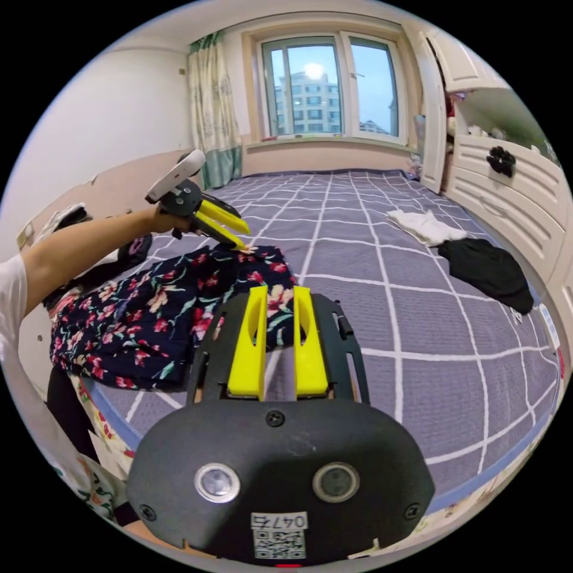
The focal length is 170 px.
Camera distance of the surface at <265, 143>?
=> 1651 mm
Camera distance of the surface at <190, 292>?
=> 400 mm
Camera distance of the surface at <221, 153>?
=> 1605 mm
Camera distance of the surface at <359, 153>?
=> 1506 mm
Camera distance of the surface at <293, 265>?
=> 490 mm
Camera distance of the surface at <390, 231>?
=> 594 mm
